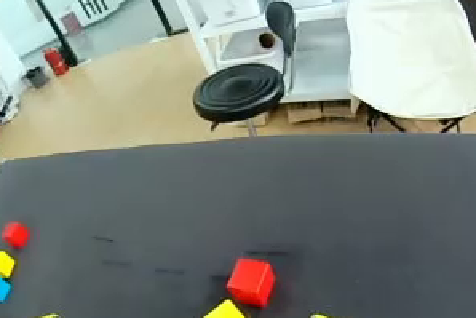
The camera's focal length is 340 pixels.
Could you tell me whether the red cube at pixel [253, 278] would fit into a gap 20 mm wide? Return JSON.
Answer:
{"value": false}
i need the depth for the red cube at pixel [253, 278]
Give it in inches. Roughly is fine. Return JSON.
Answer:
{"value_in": 11}
